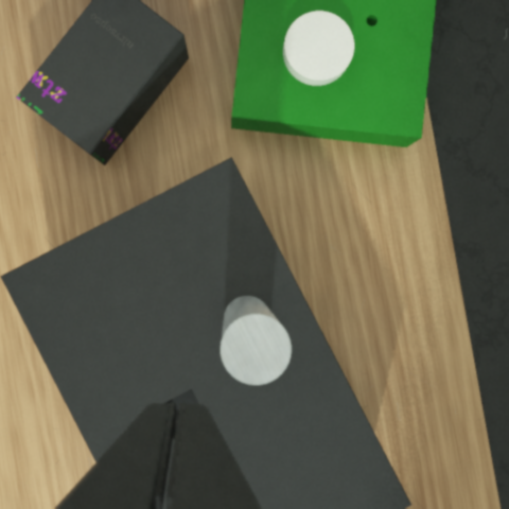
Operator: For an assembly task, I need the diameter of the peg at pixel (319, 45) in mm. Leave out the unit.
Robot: 32
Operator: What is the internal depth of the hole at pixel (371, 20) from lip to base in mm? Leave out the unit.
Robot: 6
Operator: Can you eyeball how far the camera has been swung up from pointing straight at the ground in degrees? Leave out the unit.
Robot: 3
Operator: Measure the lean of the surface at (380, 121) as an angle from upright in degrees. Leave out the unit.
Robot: 90
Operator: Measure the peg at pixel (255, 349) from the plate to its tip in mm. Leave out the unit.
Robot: 70
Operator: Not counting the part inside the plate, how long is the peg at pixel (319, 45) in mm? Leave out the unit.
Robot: 7
